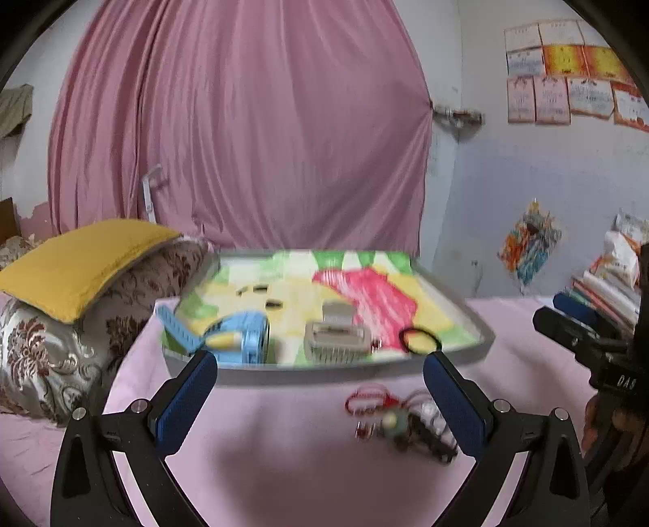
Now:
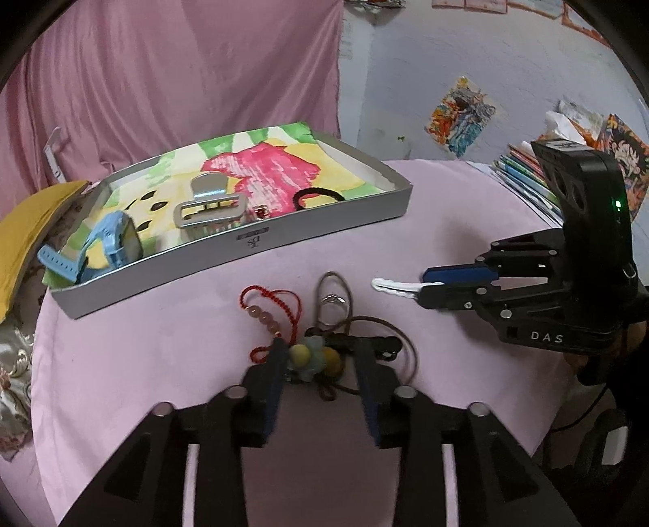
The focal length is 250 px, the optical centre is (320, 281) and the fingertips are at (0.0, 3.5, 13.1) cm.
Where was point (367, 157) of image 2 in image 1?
[456, 298]
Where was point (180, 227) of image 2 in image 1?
[311, 345]
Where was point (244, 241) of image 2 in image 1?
[367, 371]
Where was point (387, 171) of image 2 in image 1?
[474, 317]
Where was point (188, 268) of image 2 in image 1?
[312, 381]
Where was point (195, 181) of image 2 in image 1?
[327, 304]
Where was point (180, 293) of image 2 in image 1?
[300, 399]
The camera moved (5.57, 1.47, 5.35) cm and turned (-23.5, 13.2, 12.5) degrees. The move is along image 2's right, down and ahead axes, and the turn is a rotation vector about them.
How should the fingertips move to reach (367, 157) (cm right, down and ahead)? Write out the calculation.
Match in image 1: (456, 298)
Lens distortion: too large to triangulate
Depth ≈ 28.5 cm
Right of the camera ≈ 6.0 cm
Down from the camera ≈ -15.7 cm
From the fingertips = (right, down, depth) − fingertips = (6.0, -15.7, 28.5) − (0.0, 3.5, 13.1) = (6.0, -19.2, 15.4) cm
If I closed now, would that point be between the fingertips? no
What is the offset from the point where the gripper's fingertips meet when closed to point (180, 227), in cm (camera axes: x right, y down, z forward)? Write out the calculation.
Match in image 1: (311, 345)
Lens distortion: too large to triangulate
Depth ≈ 17.9 cm
Right of the camera ≈ -11.5 cm
Down from the camera ≈ -4.5 cm
From the fingertips = (right, down, depth) − fingertips = (-11.5, -4.5, 17.9) − (0.0, 3.5, 13.1) = (-11.5, -8.0, 4.8) cm
If I closed now, would that point be between the fingertips? no
